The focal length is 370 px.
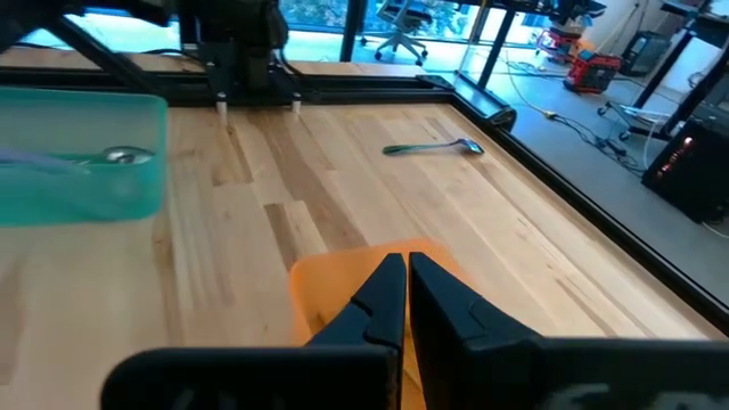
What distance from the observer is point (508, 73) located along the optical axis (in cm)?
385.2

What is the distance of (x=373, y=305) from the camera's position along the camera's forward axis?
0.233 feet

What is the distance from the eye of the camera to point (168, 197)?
0.368 metres

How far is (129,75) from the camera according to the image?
46.0cm

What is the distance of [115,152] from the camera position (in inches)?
15.24

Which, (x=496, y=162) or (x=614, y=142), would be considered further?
(x=614, y=142)

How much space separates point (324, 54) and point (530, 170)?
8.732 feet

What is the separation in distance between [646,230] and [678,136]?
797 millimetres

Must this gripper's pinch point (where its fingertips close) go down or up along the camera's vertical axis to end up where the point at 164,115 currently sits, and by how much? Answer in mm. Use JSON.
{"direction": "up", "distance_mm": 108}

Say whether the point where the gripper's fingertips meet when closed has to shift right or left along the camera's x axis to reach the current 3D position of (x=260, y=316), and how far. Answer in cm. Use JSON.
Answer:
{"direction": "left", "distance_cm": 9.9}

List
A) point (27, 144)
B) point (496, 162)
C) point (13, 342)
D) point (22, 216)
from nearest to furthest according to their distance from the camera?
point (13, 342), point (22, 216), point (27, 144), point (496, 162)

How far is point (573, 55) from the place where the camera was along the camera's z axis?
4253mm

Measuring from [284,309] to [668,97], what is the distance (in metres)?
4.298

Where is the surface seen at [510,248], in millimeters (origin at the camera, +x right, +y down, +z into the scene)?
(159, 49, 421)

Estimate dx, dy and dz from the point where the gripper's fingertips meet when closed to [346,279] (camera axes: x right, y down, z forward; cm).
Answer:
(-3.0, 3.9, 18.3)

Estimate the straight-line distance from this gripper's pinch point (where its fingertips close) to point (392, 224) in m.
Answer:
0.300

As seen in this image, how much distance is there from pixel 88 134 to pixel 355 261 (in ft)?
1.051

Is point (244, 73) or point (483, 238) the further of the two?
point (244, 73)

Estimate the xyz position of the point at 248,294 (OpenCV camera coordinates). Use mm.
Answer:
(-101, 73, 305)

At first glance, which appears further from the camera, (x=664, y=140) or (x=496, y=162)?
(x=664, y=140)

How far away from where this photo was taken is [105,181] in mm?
306

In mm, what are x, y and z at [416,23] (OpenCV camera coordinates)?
(419, -1700, 3429)

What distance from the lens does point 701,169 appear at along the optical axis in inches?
91.13

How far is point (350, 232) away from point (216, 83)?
30.9 centimetres

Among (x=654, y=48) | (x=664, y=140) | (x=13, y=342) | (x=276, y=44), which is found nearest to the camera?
(x=13, y=342)

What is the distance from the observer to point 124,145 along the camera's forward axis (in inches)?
15.68

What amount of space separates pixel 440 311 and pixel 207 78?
0.563m
